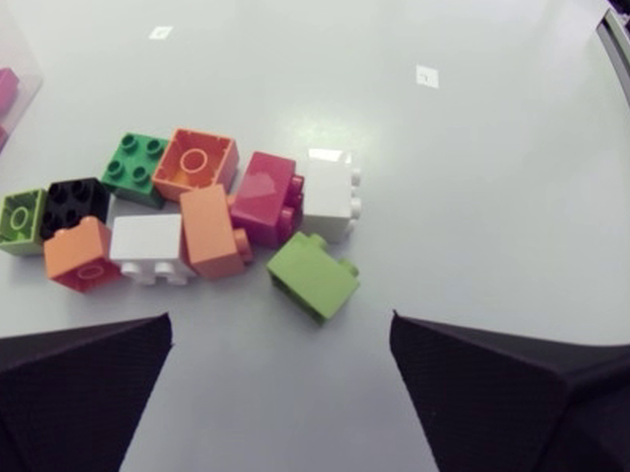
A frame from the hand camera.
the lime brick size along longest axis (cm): 3
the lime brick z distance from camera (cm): 13
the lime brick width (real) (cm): 2
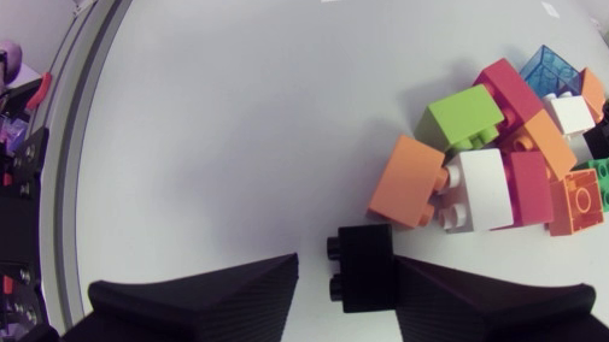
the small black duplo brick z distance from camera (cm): 9
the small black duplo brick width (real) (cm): 2
